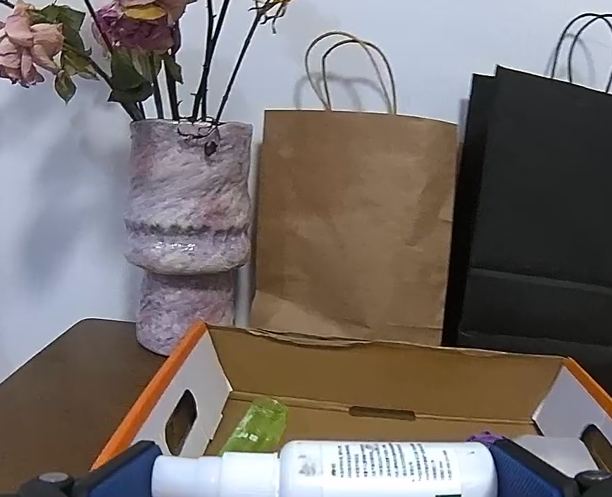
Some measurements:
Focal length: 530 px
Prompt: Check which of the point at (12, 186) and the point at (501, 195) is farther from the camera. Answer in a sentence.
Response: It's the point at (12, 186).

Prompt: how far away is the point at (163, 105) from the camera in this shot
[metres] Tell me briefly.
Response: 0.525 meters or so.

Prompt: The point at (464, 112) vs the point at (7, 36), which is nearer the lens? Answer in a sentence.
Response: The point at (7, 36) sits closer.

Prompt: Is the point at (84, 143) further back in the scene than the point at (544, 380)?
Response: Yes

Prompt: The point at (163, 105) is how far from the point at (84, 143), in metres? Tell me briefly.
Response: Just about 0.153 meters.

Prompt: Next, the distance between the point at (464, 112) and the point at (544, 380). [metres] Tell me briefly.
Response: Roughly 0.308 meters.

